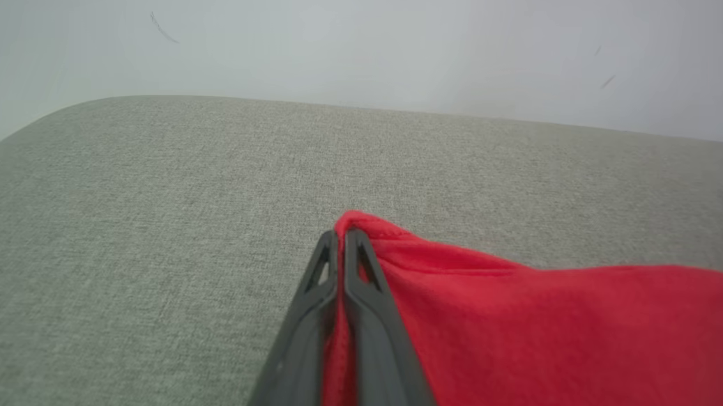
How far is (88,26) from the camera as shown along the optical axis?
1.284 feet

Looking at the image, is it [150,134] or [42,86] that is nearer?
[150,134]

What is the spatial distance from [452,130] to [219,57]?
0.312 m

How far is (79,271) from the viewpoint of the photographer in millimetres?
130

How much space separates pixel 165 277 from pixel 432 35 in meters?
0.394

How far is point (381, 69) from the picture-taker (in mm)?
434

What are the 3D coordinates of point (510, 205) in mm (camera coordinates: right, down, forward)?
(81, 2, 190)

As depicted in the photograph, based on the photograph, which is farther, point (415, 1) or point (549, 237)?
point (415, 1)

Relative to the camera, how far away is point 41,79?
16.60 inches

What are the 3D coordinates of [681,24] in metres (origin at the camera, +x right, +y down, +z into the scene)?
(0.361, -0.203, 0.401)

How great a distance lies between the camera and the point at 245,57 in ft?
1.383

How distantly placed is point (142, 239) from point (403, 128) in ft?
0.629

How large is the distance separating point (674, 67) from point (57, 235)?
62.3 centimetres

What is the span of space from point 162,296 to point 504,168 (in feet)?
0.672

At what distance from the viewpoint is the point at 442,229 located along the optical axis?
0.548 ft

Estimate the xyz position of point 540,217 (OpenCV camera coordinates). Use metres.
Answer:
(0.094, 0.008, 0.183)

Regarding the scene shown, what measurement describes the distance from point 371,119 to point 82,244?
206 mm

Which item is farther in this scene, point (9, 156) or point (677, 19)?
point (677, 19)

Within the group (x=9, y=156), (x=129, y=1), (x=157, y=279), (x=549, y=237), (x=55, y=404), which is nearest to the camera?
(x=55, y=404)

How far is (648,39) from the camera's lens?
41.2 centimetres

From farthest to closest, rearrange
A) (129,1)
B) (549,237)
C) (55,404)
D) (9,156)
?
(129,1) > (9,156) > (549,237) > (55,404)

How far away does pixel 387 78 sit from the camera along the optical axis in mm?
440

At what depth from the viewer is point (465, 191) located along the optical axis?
19.6cm
